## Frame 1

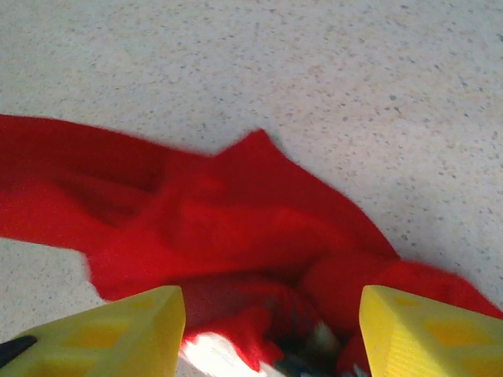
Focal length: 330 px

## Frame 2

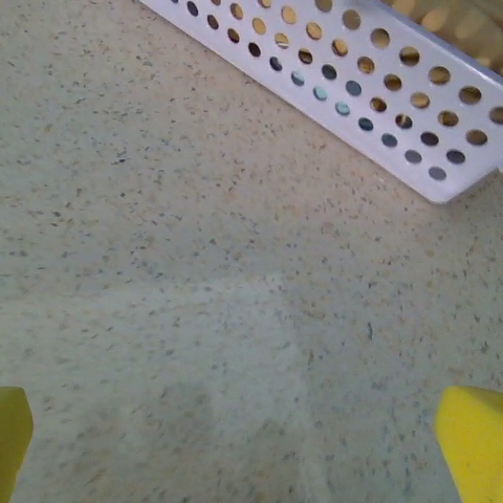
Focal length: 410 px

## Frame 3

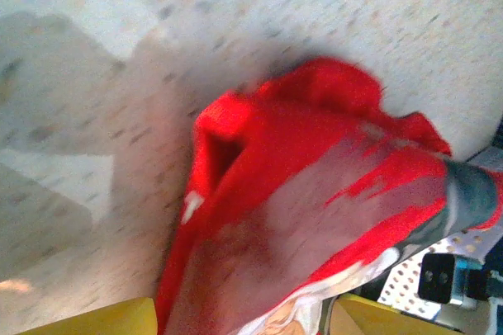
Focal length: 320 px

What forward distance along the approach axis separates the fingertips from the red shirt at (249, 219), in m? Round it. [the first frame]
0.14 metres
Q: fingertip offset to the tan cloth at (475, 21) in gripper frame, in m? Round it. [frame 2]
right 0.11 metres; up 0.09 metres; forward 0.15 metres
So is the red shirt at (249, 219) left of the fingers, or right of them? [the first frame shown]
left
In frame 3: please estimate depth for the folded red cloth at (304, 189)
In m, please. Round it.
0.10 metres
